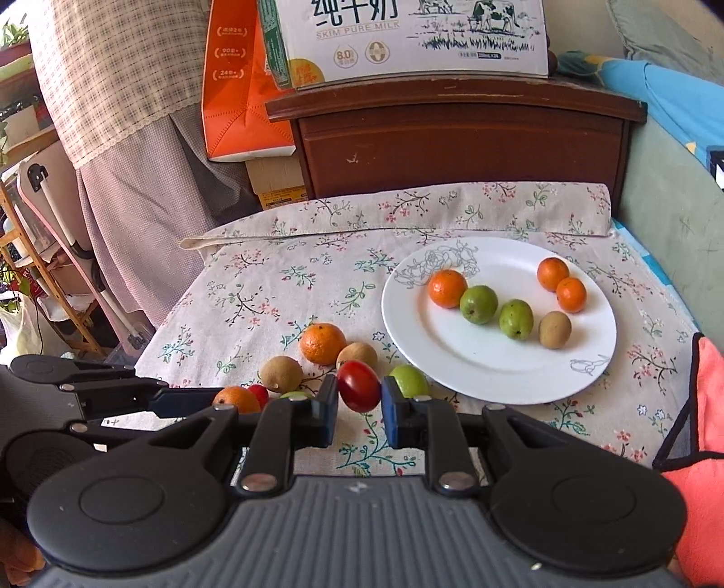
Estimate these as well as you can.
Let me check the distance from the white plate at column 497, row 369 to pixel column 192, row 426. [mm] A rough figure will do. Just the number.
204
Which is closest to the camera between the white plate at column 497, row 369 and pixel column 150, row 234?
white plate at column 497, row 369
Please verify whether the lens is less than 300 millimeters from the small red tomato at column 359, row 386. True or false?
True.
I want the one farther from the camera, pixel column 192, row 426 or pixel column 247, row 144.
pixel column 247, row 144
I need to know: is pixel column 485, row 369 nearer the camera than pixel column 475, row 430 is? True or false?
False.
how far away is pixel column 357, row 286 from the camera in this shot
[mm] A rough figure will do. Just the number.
323
